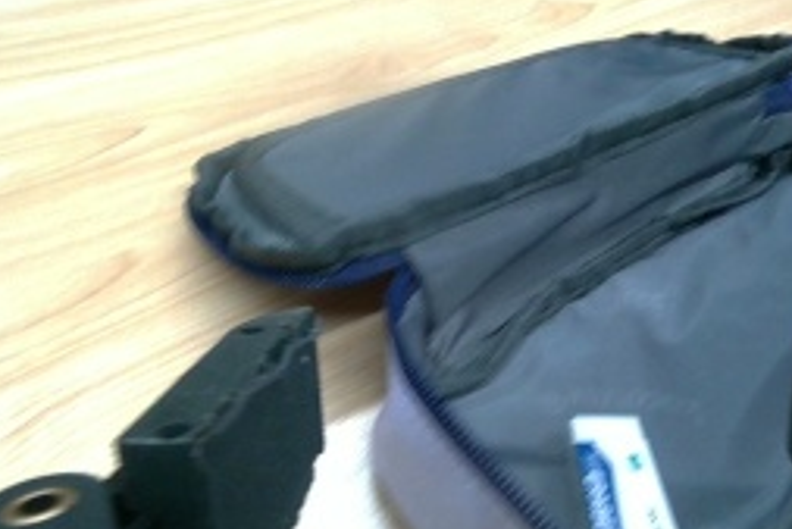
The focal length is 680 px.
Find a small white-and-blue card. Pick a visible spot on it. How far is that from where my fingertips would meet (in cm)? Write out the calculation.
Where the fingertips would meet: pixel (546, 358), depth ≈ 11.4 cm
Small white-and-blue card: pixel (624, 486), depth ≈ 17.0 cm
Ahead = object depth - fingertip depth = 17.0 - 11.4 = 5.6 cm
Right of the fingertips ≈ 2.4 cm
Down from the fingertips ≈ 3.6 cm
Distance = √(ahead² + right² + down²) = √(5.6² + 2.4² + 3.6²) = 7.1 cm
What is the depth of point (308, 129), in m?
0.229
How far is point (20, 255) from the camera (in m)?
0.206
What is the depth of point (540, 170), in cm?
19.2
